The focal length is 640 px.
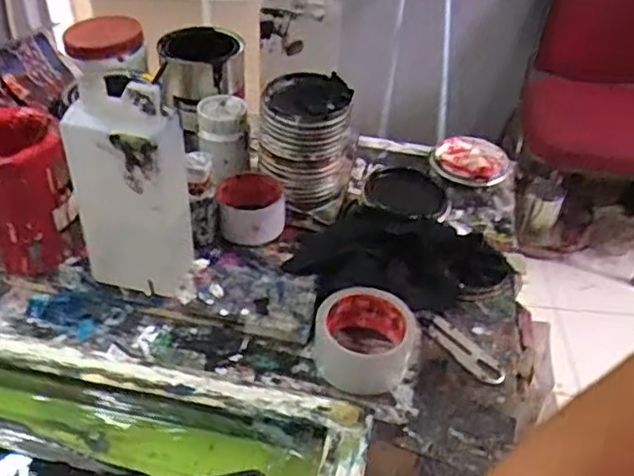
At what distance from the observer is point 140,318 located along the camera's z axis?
653 mm

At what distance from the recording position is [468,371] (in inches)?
24.99

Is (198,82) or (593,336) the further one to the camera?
(593,336)

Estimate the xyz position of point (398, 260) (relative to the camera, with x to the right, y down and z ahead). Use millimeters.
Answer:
(90, 24, 708)

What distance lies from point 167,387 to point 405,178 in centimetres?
41.6

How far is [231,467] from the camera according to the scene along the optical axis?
1.708 ft

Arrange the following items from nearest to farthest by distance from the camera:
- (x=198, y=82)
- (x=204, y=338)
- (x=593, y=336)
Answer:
(x=204, y=338)
(x=198, y=82)
(x=593, y=336)

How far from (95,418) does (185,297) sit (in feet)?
0.524

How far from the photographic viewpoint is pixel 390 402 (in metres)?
0.599

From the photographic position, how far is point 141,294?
0.662 m

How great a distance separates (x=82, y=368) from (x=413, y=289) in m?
0.347

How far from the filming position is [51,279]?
0.676 m

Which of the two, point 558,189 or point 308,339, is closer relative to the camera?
point 308,339

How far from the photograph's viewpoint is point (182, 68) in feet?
2.561

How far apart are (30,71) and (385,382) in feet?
1.723

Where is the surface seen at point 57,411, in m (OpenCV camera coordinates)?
(-0.228, 0.152, 0.551)

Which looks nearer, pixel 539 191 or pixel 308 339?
pixel 308 339

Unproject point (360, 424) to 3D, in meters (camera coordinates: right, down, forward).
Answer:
(0.034, 0.147, 0.507)

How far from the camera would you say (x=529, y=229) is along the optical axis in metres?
2.038

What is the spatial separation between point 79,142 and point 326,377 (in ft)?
1.036

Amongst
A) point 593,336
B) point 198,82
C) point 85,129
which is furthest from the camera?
point 593,336

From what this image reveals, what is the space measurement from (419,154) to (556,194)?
1.278 m

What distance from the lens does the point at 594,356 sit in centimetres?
184.5
